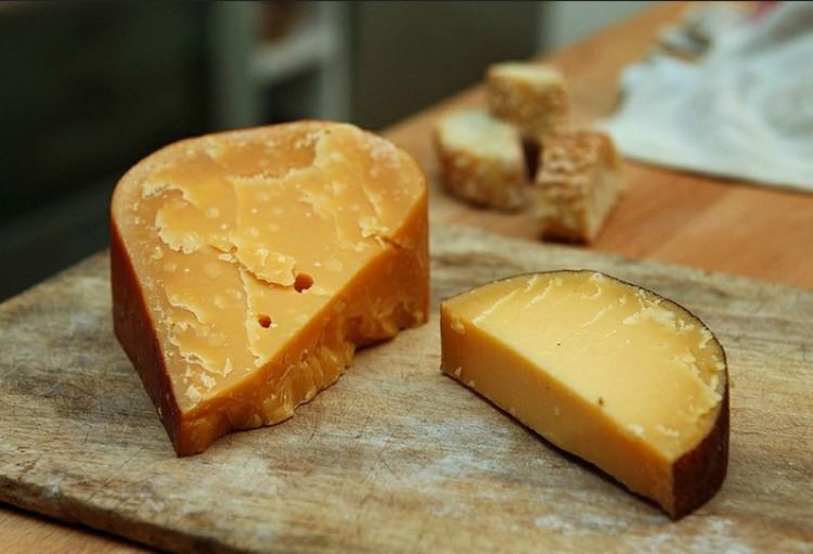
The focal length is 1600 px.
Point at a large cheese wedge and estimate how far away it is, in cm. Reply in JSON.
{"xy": [263, 268], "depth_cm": 61.6}
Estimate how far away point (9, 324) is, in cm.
66.1
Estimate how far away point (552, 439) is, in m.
0.59
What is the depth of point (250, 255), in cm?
61.9
